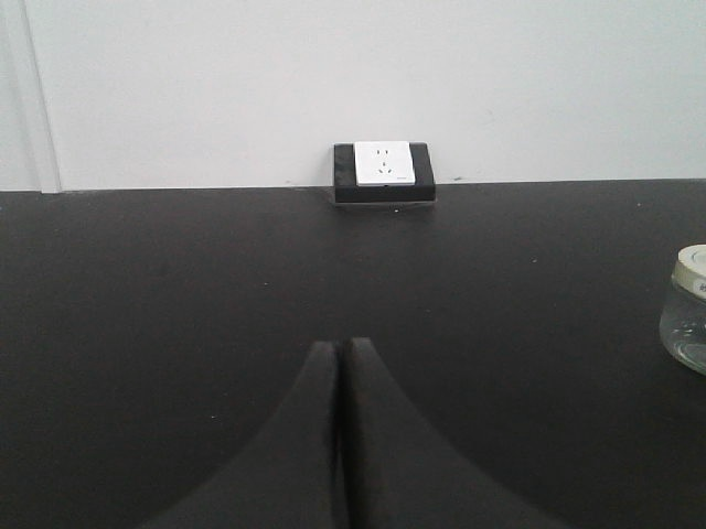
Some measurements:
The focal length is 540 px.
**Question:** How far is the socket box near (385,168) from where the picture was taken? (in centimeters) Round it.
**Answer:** About 79 cm.

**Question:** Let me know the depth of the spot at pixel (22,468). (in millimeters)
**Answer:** About 325 mm.

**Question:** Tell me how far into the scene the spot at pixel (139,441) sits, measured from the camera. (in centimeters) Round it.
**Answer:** About 35 cm.

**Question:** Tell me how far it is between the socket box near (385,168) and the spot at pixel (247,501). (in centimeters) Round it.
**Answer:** About 75 cm.

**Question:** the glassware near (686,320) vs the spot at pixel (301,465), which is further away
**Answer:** The glassware near (686,320).

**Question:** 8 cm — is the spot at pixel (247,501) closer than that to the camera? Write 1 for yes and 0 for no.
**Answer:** 1

